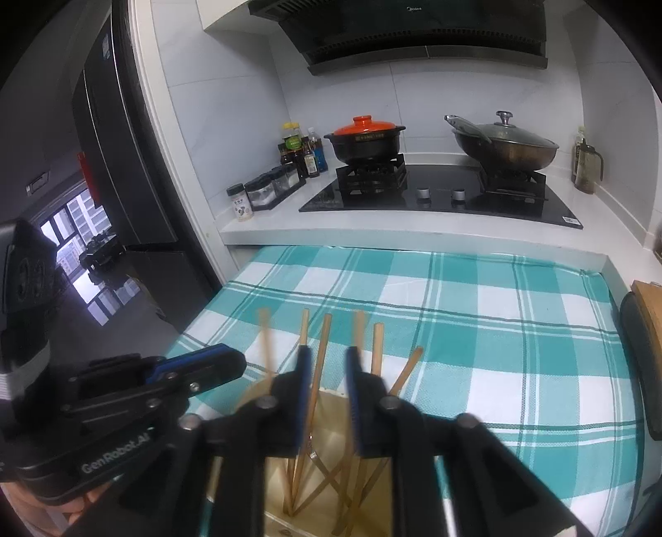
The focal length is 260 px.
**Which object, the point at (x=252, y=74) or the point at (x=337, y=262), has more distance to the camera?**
the point at (x=252, y=74)

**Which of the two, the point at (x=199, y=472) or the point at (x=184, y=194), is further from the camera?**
the point at (x=184, y=194)

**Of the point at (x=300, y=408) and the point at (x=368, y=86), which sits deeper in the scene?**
the point at (x=368, y=86)

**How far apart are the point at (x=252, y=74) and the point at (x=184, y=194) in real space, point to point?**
about 57.2 cm

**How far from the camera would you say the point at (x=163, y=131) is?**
about 47.5 cm

